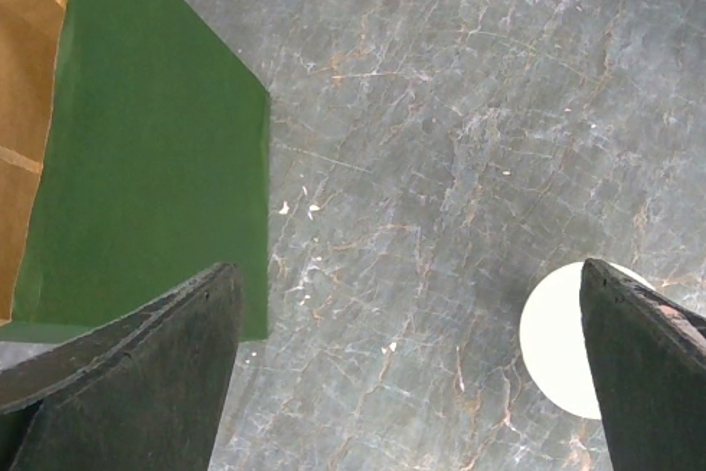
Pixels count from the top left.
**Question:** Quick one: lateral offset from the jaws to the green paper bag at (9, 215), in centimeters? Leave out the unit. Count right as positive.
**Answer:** -24.7

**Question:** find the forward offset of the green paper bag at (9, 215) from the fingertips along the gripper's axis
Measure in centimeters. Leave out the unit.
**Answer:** 15.4

